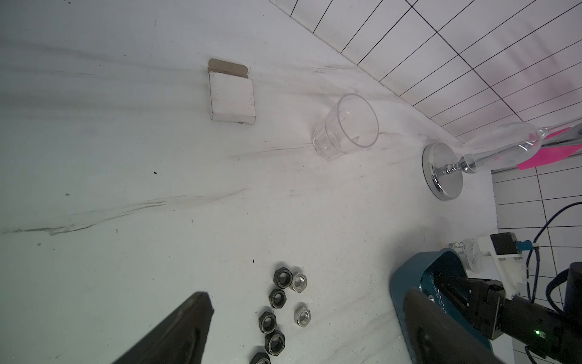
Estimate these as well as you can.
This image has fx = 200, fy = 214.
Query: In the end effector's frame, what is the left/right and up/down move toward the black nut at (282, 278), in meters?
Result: 0.024 left; 0.162 down
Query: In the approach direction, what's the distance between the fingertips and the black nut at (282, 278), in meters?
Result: 0.144
